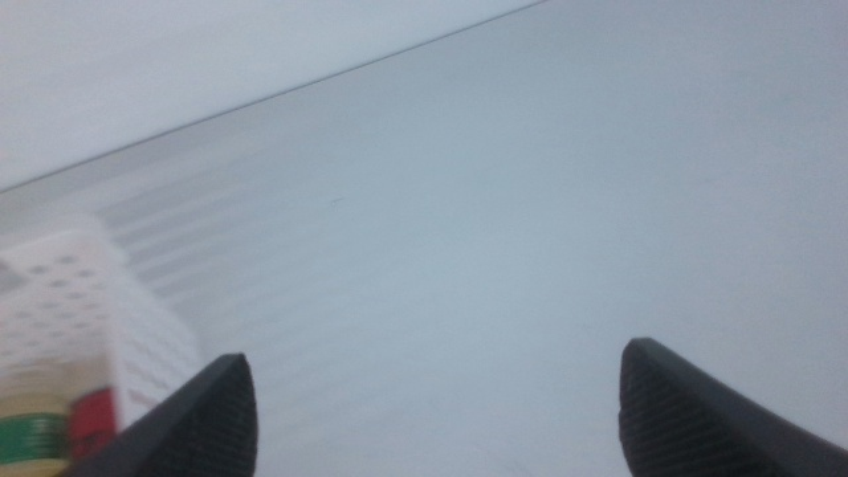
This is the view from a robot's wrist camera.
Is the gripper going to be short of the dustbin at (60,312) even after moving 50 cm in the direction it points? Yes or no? No.
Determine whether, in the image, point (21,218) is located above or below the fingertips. Above.
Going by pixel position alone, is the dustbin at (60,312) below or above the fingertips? Above.
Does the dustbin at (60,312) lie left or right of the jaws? Left.
